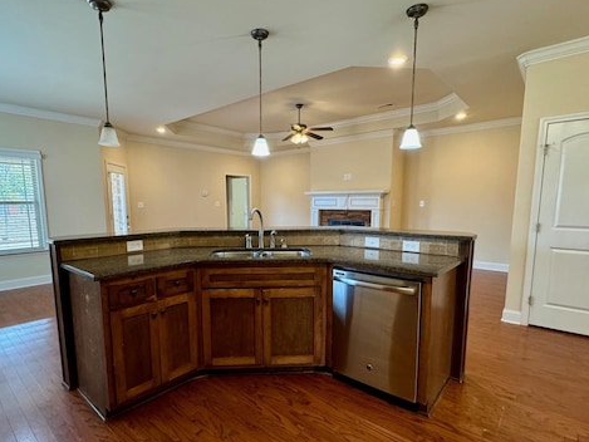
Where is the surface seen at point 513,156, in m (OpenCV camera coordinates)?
(3.59, -1.04, 5.63)

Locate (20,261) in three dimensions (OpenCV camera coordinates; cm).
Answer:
(-413, 63, 462)

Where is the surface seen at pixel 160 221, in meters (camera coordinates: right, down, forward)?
(-2.88, 0.04, 6.77)

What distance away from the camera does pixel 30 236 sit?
185 inches

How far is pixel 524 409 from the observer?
6.53 feet

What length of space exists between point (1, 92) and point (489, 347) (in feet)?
20.1

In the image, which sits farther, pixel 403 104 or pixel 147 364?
pixel 403 104

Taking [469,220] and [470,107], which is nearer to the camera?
[470,107]

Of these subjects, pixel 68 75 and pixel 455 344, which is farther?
pixel 68 75

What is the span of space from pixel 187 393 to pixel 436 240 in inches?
81.3

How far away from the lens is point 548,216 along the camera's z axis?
131 inches

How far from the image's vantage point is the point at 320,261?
2.24 metres

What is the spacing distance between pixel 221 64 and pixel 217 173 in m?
4.52

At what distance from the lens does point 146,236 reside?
255 centimetres

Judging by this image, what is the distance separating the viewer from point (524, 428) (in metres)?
1.82

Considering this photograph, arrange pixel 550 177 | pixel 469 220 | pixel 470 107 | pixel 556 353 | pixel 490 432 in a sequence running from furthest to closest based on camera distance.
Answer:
pixel 469 220, pixel 470 107, pixel 550 177, pixel 556 353, pixel 490 432

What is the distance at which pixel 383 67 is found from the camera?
3.67 metres

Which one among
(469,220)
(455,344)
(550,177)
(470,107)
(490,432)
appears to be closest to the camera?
(490,432)

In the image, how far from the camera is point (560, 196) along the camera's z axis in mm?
3257

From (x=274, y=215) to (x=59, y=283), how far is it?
22.3ft

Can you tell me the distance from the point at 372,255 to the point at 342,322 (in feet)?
1.75

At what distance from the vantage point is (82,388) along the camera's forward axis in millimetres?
2047

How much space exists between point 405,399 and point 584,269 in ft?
7.99
